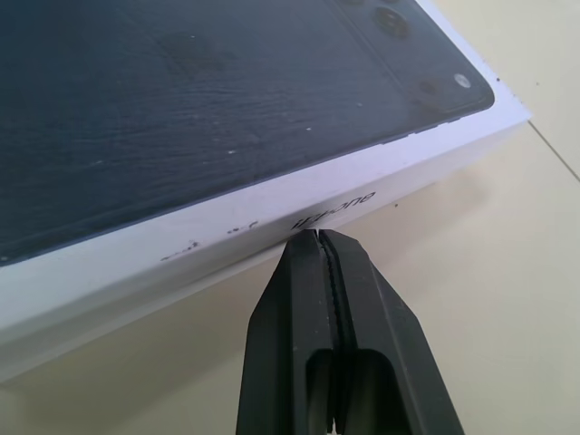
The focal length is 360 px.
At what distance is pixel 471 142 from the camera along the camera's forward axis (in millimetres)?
118

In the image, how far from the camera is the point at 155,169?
0.073m

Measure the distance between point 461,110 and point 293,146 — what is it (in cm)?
6.9

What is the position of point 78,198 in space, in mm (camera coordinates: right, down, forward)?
(-38, -3, 66)

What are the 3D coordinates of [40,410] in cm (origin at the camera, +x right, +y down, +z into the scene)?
(-6.1, 4.9, 8.8)

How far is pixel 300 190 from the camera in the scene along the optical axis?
0.082 m

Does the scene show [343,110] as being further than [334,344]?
Yes

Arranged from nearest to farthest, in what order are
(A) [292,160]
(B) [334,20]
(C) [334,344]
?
(C) [334,344] → (A) [292,160] → (B) [334,20]

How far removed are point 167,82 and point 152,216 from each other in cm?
3.5

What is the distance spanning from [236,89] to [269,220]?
36mm

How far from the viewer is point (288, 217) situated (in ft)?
0.267

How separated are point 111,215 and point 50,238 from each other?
0.035 feet

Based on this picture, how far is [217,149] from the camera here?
8.0cm

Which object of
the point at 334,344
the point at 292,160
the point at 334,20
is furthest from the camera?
the point at 334,20

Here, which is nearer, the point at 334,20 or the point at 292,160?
the point at 292,160

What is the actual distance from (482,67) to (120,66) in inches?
5.20

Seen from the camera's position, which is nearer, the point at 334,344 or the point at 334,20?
the point at 334,344

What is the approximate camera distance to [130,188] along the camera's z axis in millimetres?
70

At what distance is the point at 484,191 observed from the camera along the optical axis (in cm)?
18.7

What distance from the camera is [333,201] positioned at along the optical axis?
0.294 ft

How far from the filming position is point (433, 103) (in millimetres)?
117

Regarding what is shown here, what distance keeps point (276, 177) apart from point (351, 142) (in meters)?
0.026

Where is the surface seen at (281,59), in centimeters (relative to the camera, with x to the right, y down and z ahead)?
(-0.1, -4.4, 10.0)
